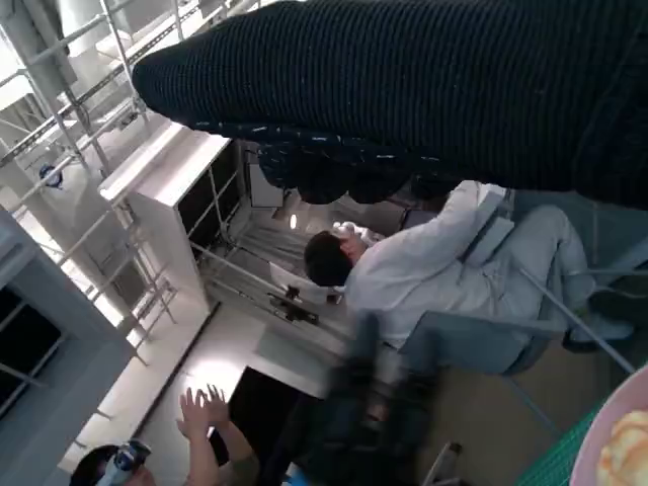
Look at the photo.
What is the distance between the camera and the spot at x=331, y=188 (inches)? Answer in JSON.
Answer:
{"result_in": 4.6}
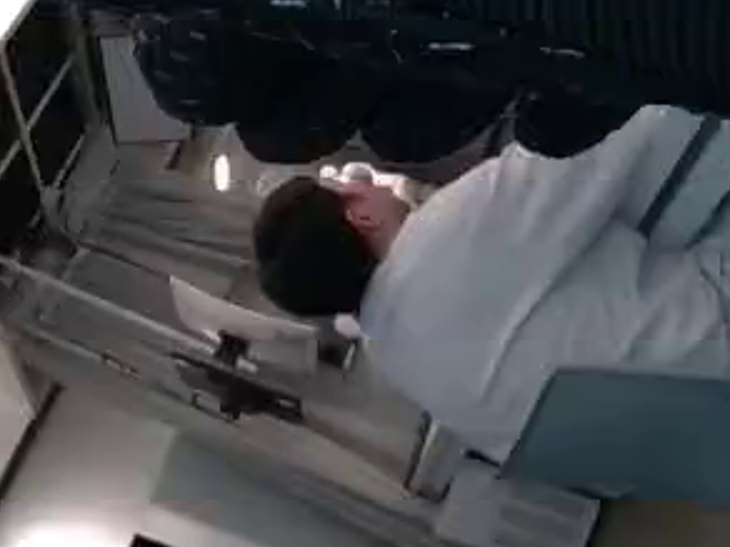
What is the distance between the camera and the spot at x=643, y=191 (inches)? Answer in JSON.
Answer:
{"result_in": 42.8}
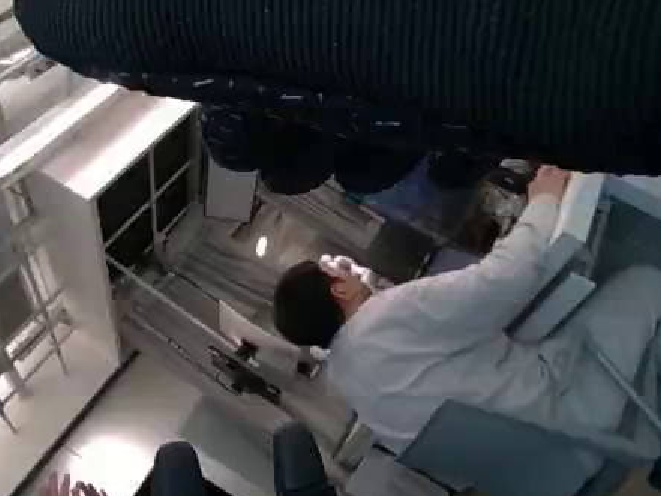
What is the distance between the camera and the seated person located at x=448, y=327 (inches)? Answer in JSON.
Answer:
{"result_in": 37.6}
